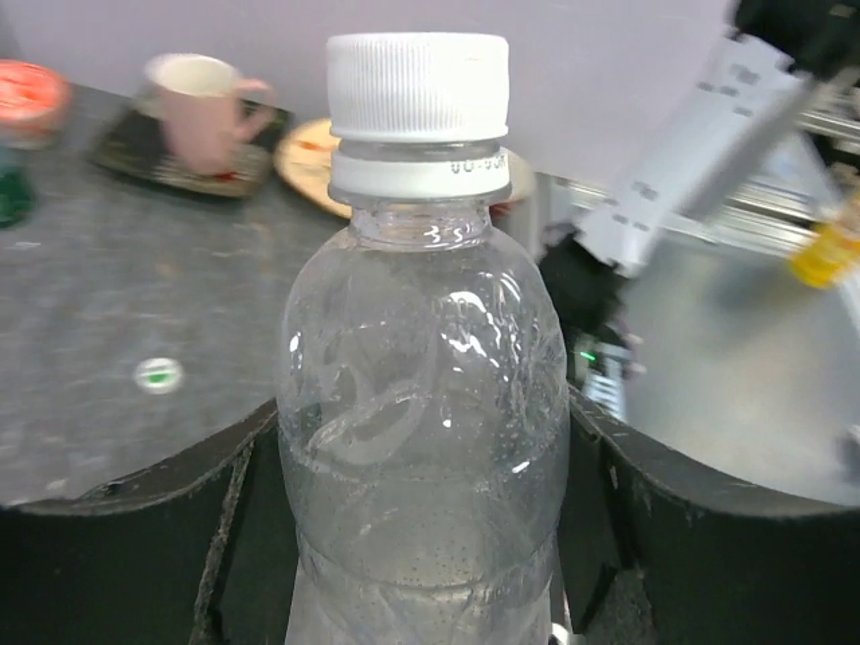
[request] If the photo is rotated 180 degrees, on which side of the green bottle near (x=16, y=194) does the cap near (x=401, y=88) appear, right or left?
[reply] left
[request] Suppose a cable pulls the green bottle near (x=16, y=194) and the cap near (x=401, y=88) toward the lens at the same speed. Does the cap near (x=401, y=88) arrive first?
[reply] yes
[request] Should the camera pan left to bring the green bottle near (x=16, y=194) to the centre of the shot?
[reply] yes
